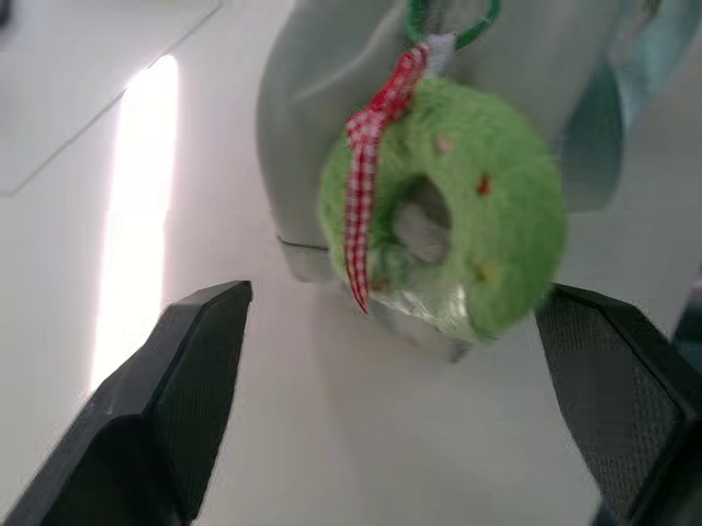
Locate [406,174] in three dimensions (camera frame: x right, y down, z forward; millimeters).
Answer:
(12, -19, 92)

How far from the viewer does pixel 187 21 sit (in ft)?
1.230

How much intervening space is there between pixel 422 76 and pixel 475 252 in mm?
39

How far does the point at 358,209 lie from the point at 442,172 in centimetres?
2.1

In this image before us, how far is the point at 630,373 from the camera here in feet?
0.220

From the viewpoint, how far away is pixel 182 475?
0.214ft

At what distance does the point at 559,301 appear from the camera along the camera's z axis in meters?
0.090

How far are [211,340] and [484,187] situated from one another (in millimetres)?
55

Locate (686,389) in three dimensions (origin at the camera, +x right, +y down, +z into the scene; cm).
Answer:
(4.8, 1.8, 6.0)

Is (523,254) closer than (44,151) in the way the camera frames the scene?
Yes

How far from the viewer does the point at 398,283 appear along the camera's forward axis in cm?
9.9

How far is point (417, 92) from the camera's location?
3.39 inches

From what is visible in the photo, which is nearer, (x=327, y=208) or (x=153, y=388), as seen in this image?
(x=153, y=388)

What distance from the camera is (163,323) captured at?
0.074 meters

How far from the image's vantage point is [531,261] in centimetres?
7.5

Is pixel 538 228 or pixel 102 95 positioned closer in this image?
pixel 538 228

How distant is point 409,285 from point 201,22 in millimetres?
375
